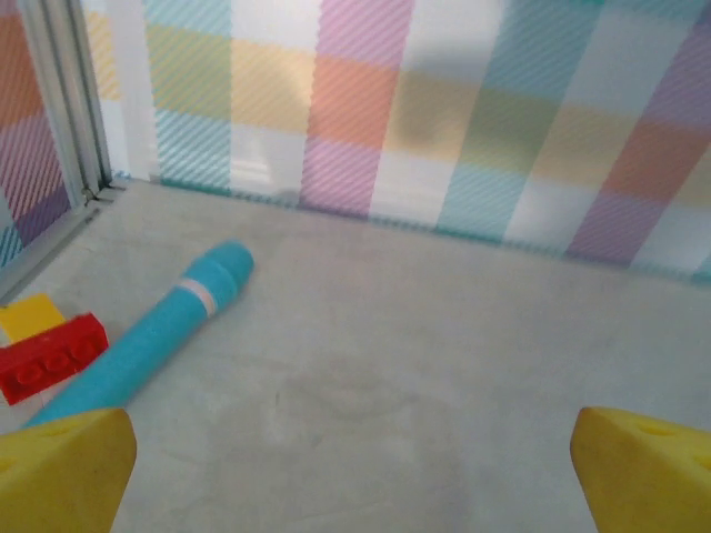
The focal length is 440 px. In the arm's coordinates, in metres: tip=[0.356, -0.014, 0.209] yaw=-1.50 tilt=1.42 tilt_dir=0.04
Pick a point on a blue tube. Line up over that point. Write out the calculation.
Blue tube: pixel (156, 333)
Where the gripper would land: below the image
Offset right in the image ≈ -0.110 m
Offset up in the image ≈ 0.165 m
Image right, in the arm's axes = (cos(yaw), sin(yaw)) = (cos(-1.50), sin(-1.50)) = (0.071, -0.997)
Image up, in the arm's axes = (-sin(yaw), cos(yaw)) = (0.997, 0.071)
Move = offset right × image right + offset up × image up = -0.110 × (0.071, -0.997) + 0.165 × (0.997, 0.071) = (0.157, 0.121) m
Goal = tip + move = (0.356, -0.014) + (0.157, 0.121) = (0.513, 0.107) m
Length of the move = √(0.157² + 0.121²) = 0.198 m
Lined up before moving (within 0.02 m)? 0.198 ≥ 0.02, so no
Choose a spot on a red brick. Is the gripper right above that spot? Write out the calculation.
Red brick: pixel (50, 355)
Where the gripper would land: below the image
Offset right in the image ≈ -0.168 m
Offset up in the image ≈ 0.140 m
Image right, in the arm's axes = (cos(yaw), sin(yaw)) = (cos(-1.50), sin(-1.50)) = (0.071, -0.997)
Image up, in the arm's axes = (-sin(yaw), cos(yaw)) = (0.997, 0.071)
Move = offset right × image right + offset up × image up = -0.168 × (0.071, -0.997) + 0.140 × (0.997, 0.071) = (0.128, 0.177) m
Goal = tip + move = (0.356, -0.014) + (0.128, 0.177) = (0.484, 0.163) m
Length of the move = √(0.128² + 0.177²) = 0.218 m
Lined up (within 0.02 m)? 0.218 ≥ 0.02, so no
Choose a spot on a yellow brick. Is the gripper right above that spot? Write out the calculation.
Yellow brick: pixel (31, 318)
Where the gripper would land: below the image
Offset right in the image ≈ -0.193 m
Offset up in the image ≈ 0.166 m
Image right, in the arm's axes = (cos(yaw), sin(yaw)) = (cos(-1.50), sin(-1.50)) = (0.071, -0.997)
Image up, in the arm's axes = (-sin(yaw), cos(yaw)) = (0.997, 0.071)
Move = offset right × image right + offset up × image up = -0.193 × (0.071, -0.997) + 0.166 × (0.997, 0.071) = (0.152, 0.204) m
Goal = tip + move = (0.356, -0.014) + (0.152, 0.204) = (0.508, 0.190) m
Length of the move = √(0.152² + 0.204²) = 0.254 m
Lined up (within 0.02 m)? 0.254 ≥ 0.02, so no
